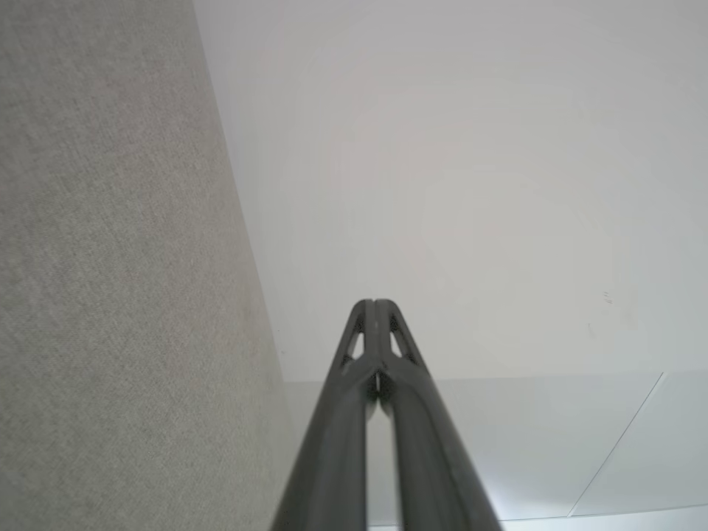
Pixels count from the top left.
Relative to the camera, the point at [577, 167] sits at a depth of 50.7 cm.
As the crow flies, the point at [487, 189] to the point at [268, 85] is 35.6 cm.
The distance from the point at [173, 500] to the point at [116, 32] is 30.4 cm.
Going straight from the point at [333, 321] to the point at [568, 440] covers 71.1 cm.
